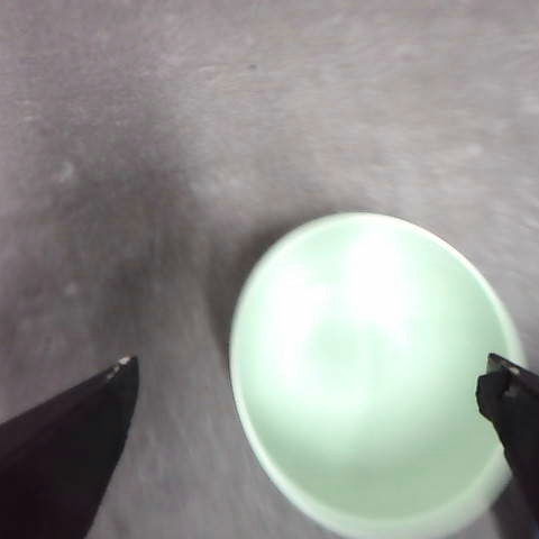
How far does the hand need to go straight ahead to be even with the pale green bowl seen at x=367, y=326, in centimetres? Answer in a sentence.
In the gripper's forward direction, the gap from the tips to the pale green bowl seen at x=367, y=326 measures 14.4 centimetres.
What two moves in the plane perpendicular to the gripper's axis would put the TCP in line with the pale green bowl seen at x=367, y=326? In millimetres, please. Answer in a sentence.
The in-plane displacement from the gripper axis to the pale green bowl seen at x=367, y=326 amounts to 31 millimetres to the right and 59 millimetres down.
